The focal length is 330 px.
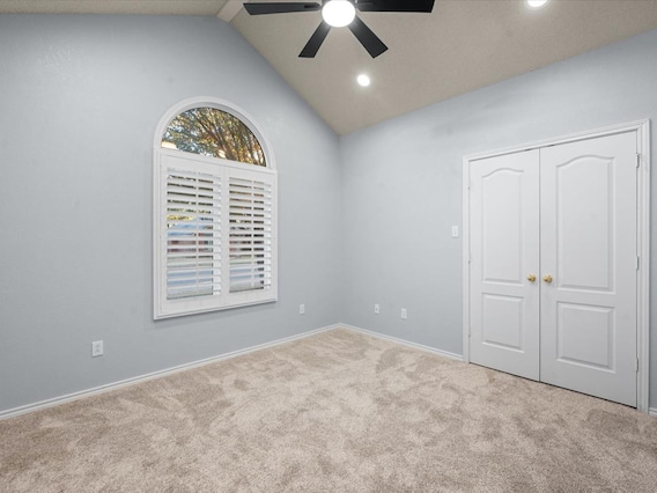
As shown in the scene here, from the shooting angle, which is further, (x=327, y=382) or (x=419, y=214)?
(x=419, y=214)

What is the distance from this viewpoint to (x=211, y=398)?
2724 mm

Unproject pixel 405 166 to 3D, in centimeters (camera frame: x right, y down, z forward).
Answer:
(93, -97, 395)

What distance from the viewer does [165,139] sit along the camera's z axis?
3338 millimetres

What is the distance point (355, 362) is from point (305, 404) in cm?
96

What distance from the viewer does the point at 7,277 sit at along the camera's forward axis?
2512mm

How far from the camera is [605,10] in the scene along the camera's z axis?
2.33 meters

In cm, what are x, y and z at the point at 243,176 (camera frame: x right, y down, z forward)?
(-94, -78, 373)

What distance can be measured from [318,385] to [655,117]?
3.32m

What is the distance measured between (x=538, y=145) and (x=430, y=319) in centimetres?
204

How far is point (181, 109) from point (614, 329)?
427cm

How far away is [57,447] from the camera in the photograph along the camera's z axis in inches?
83.5

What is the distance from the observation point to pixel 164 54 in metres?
3.23

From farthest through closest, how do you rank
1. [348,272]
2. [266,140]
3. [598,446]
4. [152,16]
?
1. [348,272]
2. [266,140]
3. [152,16]
4. [598,446]

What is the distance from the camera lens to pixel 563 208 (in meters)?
2.74

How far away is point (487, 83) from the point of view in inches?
126

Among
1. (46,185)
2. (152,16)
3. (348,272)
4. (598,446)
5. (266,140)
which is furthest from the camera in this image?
(348,272)

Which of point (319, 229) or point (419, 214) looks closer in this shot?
point (419, 214)

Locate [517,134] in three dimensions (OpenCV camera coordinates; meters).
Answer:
(1.76, -1.04, 3.02)

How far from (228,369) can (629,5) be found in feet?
14.4

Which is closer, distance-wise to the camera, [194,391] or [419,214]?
[194,391]

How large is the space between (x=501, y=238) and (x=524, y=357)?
111 cm

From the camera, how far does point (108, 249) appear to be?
2.91m
